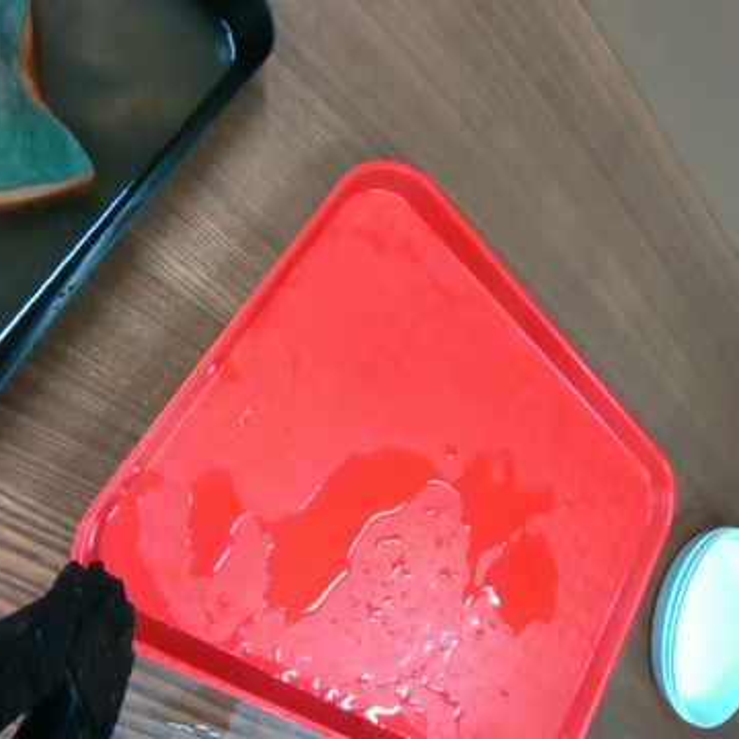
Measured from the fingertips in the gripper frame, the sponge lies 176 millimeters to the left, 31 millimeters up and 199 millimeters forward.
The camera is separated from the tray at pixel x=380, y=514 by 408 millimeters.
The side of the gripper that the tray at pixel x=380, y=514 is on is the left.
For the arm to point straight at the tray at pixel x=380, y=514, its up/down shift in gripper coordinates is 185 millimeters down.
